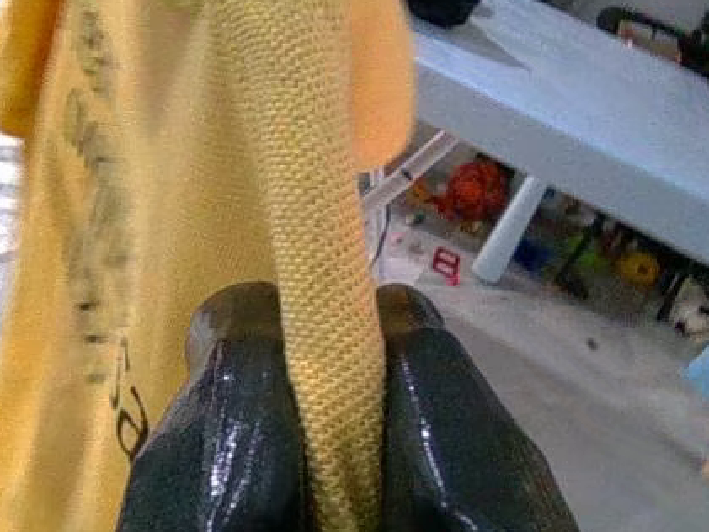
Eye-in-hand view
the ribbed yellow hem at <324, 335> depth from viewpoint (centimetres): 7
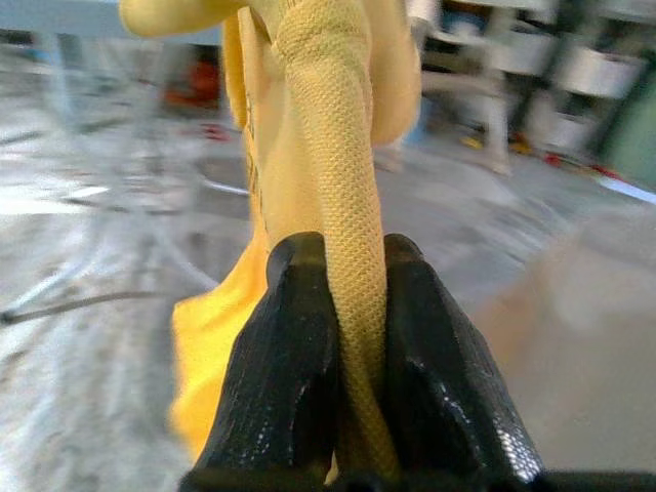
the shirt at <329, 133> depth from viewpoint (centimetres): 7
